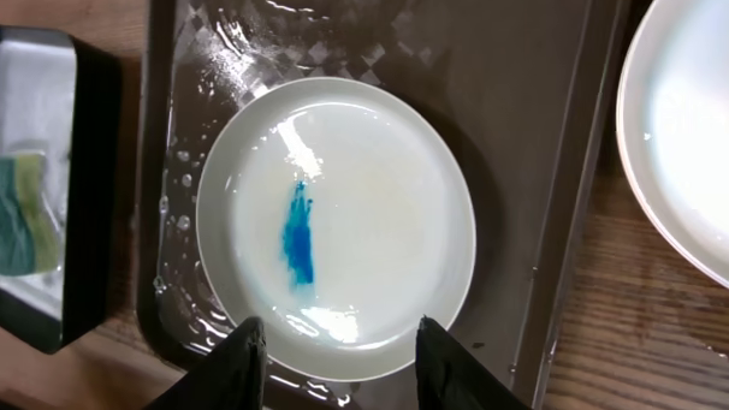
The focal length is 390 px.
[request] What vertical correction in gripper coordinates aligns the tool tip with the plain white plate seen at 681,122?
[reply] 2.6 centimetres up.
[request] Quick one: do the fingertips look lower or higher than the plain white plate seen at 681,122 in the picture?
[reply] Lower.
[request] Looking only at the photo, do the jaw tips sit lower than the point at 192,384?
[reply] No.
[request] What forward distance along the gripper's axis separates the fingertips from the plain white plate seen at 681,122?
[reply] 10.6 centimetres.
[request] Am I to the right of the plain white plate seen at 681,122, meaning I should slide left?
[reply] No.
